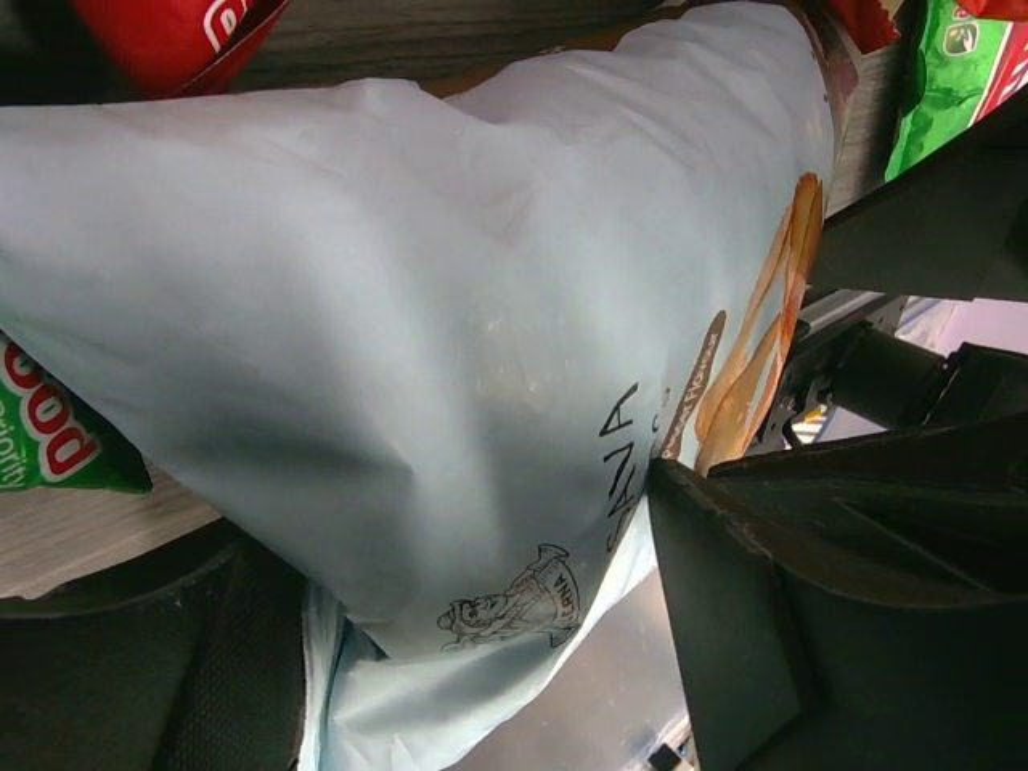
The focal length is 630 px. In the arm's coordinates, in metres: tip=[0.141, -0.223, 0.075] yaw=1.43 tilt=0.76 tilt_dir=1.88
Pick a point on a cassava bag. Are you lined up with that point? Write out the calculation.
Cassava bag: at (412, 325)
Spot straight below the gripper: (501, 466)
Offset right in the picture ≈ -0.037 m
Offset up in the picture ≈ 0.059 m
Picture right, in the arm's axes = (cos(yaw), sin(yaw)) = (cos(1.43), sin(1.43)) = (0.140, 0.990)
Picture up, in the arm's axes = (-sin(yaw), cos(yaw)) = (-0.990, 0.140)
Move = offset right × picture right + offset up × picture up = -0.037 × (0.140, 0.990) + 0.059 × (-0.990, 0.140) = (-0.064, -0.028) m
Goal = tip + move = (0.141, -0.223) + (-0.064, -0.028) = (0.077, -0.251) m
Length of the move = √((-0.064)² + (-0.028)²) = 0.070 m
Lined up (within 0.02 m)? 0.070 ≥ 0.02, so no
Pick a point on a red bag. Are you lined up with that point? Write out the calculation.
Red bag: at (177, 47)
Spot straight below the gripper: (501, 466)
Offset right in the picture ≈ -0.047 m
Offset up in the picture ≈ 0.089 m
Picture right, in the arm's axes = (cos(yaw), sin(yaw)) = (cos(1.43), sin(1.43)) = (0.140, 0.990)
Picture up, in the arm's axes = (-sin(yaw), cos(yaw)) = (-0.990, 0.140)
Move = offset right × picture right + offset up × picture up = -0.047 × (0.140, 0.990) + 0.089 × (-0.990, 0.140) = (-0.095, -0.034) m
Goal = tip + move = (0.141, -0.223) + (-0.095, -0.034) = (0.046, -0.257) m
Length of the move = √((-0.095)² + (-0.034)²) = 0.101 m
Lined up (within 0.02 m)? 0.101 ≥ 0.02, so no
